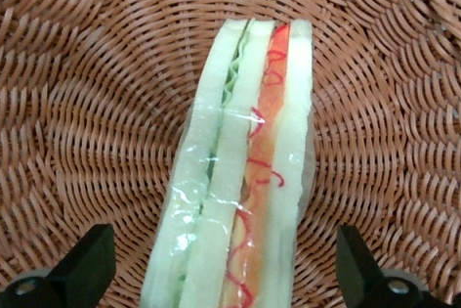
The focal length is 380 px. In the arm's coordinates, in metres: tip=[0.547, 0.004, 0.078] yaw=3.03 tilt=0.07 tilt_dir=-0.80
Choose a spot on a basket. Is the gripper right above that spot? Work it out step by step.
Basket: at (81, 33)
Spot straight below the gripper: (228, 231)
Error right in the picture ≈ -0.094 m
Error up in the picture ≈ 0.090 m
Picture right, in the arm's axes = (cos(yaw), sin(yaw)) = (cos(3.03), sin(3.03)) = (-0.994, 0.111)
Picture up, in the arm's axes = (-sin(yaw), cos(yaw)) = (-0.111, -0.994)
Move = error right × picture right + error up × picture up = -0.094 × (-0.994, 0.111) + 0.090 × (-0.111, -0.994) = (0.083, -0.100) m
Goal = tip + move = (0.547, 0.004) + (0.083, -0.100) = (0.630, -0.096) m
Distance to move = √(0.083² + (-0.100)²) = 0.130 m
Lined up (within 0.02 m)? 0.130 ≥ 0.02, so no
